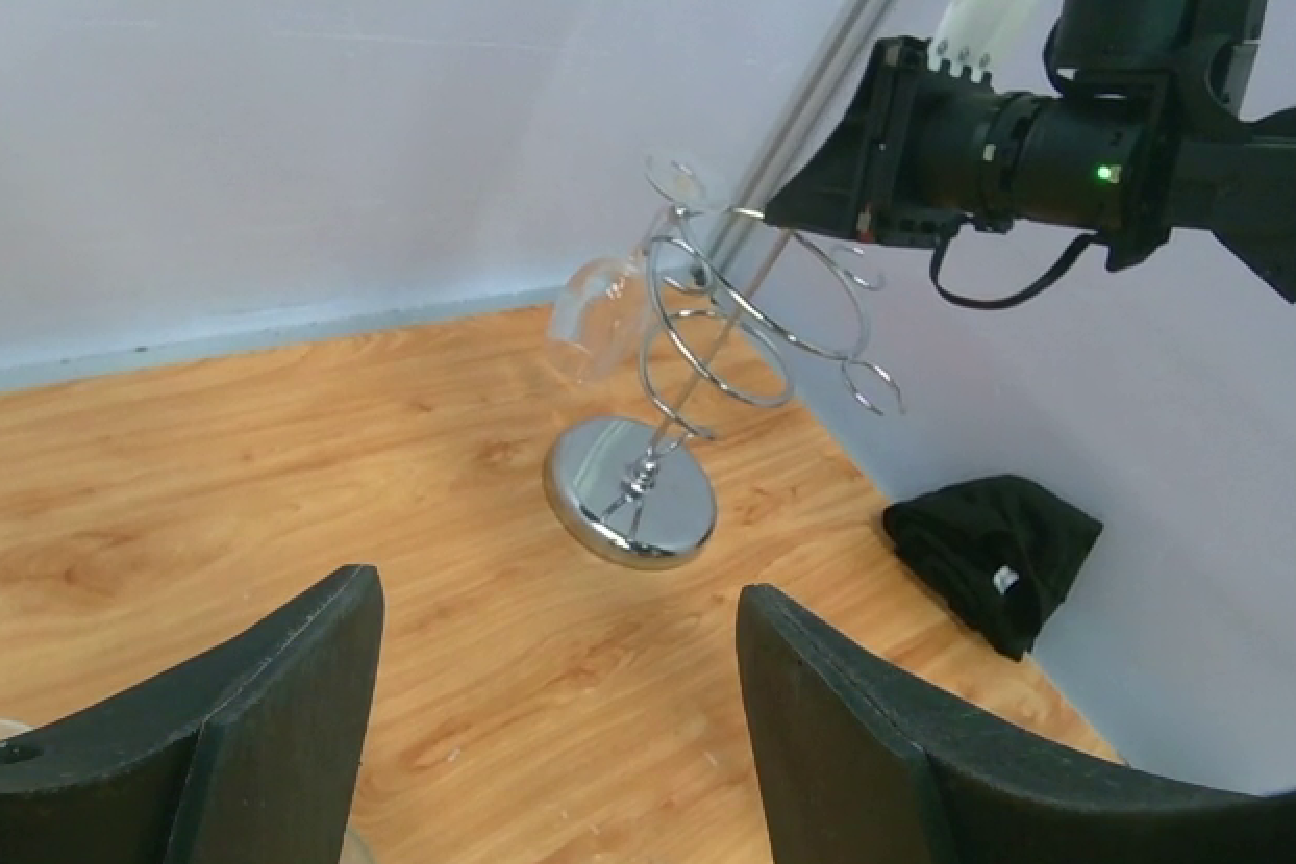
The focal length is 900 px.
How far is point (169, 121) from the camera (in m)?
0.550
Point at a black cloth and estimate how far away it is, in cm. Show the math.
Location: (994, 538)
Edge pixels: (916, 498), (1064, 596)
Apparent size = sqrt((1064 - 916)^2 + (596 - 498)^2) = 178 px
Physical size: about 14.9 cm
Distance from the camera = focal length * physical size / apparent size = 900 * 14.9 / 178 = 75.3 cm
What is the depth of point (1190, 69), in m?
0.354
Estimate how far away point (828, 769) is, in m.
0.098
